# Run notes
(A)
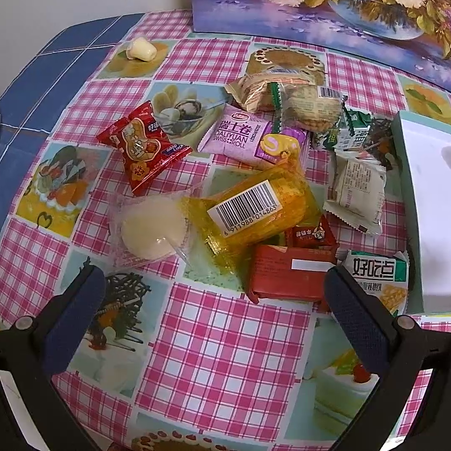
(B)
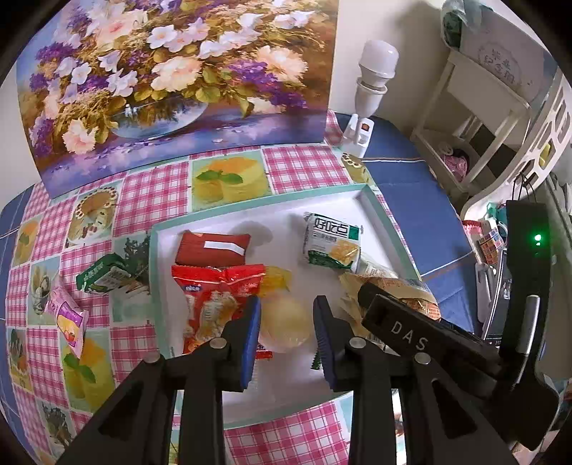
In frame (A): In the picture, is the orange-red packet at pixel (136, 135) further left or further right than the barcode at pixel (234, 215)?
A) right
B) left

B) left

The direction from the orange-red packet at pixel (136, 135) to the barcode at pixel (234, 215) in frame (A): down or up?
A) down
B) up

A) down

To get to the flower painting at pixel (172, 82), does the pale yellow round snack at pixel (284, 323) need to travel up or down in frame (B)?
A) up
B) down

A) up

